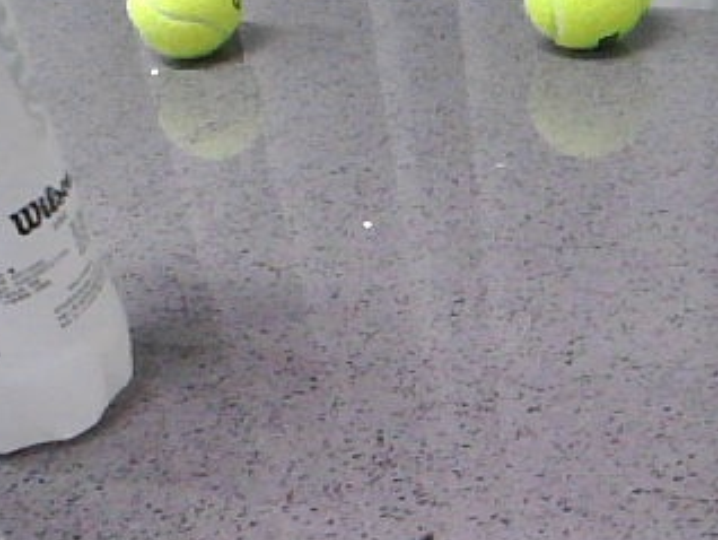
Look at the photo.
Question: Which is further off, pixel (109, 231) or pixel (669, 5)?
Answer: Pixel (669, 5).

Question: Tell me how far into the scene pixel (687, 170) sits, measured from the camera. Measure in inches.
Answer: 19.1 inches.

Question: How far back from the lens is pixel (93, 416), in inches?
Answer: 15.4 inches.

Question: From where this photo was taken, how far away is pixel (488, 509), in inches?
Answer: 13.1 inches.

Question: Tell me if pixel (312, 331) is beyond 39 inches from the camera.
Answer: No.

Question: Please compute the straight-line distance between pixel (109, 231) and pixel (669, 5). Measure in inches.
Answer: 13.9 inches.

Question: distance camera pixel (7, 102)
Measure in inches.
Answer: 12.9 inches.

